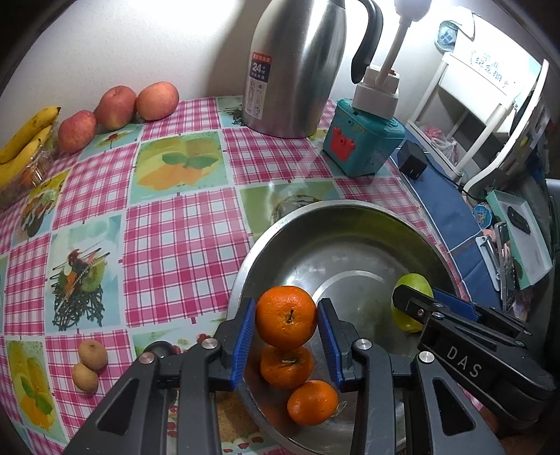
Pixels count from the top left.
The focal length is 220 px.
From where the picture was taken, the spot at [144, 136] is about 23.5 cm away.
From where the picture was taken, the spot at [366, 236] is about 21.0 cm away.
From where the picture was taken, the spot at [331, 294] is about 18.4 cm away.
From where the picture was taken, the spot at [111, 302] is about 13.7 cm away.
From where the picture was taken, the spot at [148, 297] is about 14.9 cm away.
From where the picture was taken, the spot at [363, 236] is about 20.9 cm away.
